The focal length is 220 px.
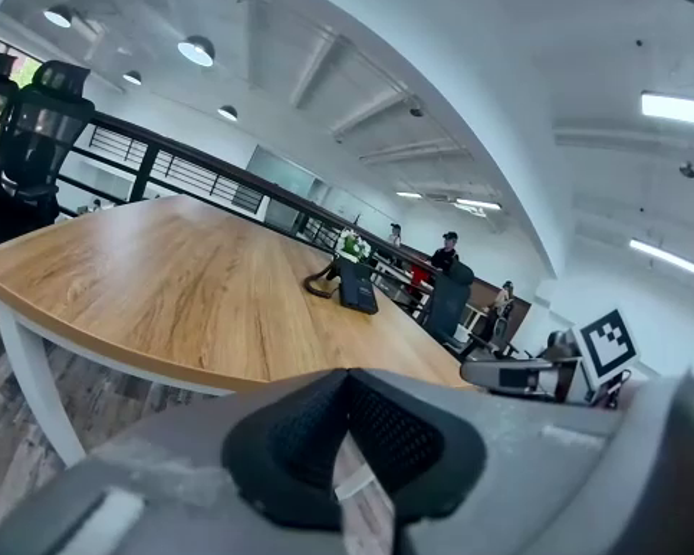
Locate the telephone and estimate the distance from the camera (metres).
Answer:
(358,286), 0.656 metres

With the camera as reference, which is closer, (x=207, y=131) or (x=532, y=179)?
(x=532, y=179)

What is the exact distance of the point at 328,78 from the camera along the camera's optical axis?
3.202 metres

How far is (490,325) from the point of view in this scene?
426.6 centimetres

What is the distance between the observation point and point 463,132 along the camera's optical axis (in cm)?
148.3

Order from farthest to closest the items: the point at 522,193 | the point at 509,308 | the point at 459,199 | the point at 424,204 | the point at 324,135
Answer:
1. the point at 424,204
2. the point at 324,135
3. the point at 459,199
4. the point at 509,308
5. the point at 522,193

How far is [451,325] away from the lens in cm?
178.3

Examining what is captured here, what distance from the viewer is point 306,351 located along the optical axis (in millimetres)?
340

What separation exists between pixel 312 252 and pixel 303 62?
4351 millimetres

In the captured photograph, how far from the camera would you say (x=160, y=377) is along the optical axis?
183 mm

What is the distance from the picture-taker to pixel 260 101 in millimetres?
4394

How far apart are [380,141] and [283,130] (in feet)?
8.782

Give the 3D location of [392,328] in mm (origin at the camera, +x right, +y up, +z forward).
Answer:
(135, -152, 633)

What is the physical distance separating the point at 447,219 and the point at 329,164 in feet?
12.253

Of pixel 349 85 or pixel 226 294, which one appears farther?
pixel 349 85

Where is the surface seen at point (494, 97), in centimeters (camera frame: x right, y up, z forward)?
(142.9, 165.5, 142.2)

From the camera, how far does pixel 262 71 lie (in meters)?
3.428

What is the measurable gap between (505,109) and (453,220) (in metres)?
4.322
